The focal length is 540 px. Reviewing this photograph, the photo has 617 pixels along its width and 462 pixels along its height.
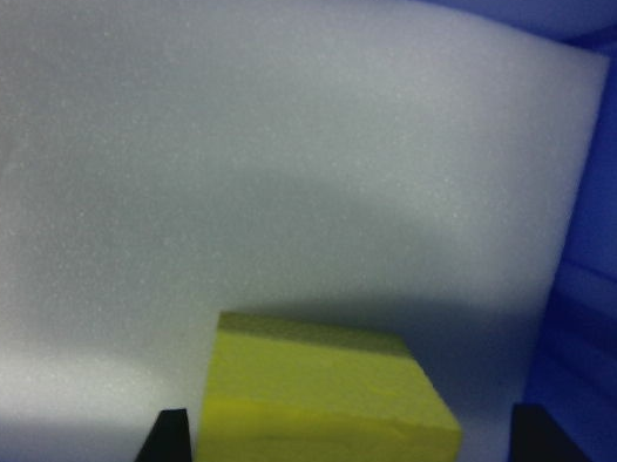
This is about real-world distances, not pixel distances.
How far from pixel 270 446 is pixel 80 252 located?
0.09 meters

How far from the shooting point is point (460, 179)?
7.03 inches

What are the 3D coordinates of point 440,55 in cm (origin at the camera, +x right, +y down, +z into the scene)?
(4.1, -5.5, 17.0)

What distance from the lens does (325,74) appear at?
6.61 inches

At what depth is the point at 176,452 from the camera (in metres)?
0.13

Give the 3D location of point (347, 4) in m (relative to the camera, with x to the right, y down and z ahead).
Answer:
(0.012, -0.069, 0.165)

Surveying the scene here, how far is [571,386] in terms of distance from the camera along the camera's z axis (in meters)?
0.18

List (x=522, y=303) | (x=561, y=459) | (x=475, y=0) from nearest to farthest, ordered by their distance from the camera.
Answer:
1. (x=561, y=459)
2. (x=475, y=0)
3. (x=522, y=303)

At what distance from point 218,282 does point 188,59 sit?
0.230ft

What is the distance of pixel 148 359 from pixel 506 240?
12.6cm

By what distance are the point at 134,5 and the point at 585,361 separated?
180 mm

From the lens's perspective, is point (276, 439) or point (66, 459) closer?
point (276, 439)

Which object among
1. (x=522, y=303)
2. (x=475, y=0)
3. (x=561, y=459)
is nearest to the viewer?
(x=561, y=459)

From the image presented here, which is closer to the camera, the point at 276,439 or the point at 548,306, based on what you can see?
the point at 276,439

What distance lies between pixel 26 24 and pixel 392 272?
13.5 cm

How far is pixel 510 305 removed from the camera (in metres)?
0.19

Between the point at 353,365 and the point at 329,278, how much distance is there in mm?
32

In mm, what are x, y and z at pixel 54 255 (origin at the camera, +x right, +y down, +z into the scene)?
(-80, 8, 171)

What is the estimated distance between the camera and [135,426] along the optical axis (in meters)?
0.18

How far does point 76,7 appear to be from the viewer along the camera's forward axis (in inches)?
6.19

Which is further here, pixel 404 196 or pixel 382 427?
pixel 404 196

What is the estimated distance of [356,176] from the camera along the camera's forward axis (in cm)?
17.5

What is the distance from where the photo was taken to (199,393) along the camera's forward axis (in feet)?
0.60
